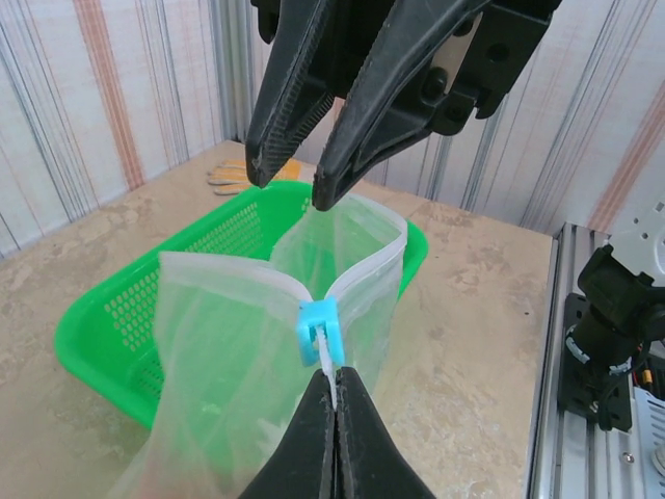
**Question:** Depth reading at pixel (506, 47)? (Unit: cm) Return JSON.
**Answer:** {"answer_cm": 13.0}

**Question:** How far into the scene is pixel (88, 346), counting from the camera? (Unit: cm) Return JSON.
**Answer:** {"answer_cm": 37.5}

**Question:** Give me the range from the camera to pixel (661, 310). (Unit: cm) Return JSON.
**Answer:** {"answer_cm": 38.5}

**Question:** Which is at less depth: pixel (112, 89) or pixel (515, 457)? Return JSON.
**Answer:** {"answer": "pixel (515, 457)"}

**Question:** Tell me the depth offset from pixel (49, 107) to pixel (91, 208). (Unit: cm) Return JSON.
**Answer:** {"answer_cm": 11.2}

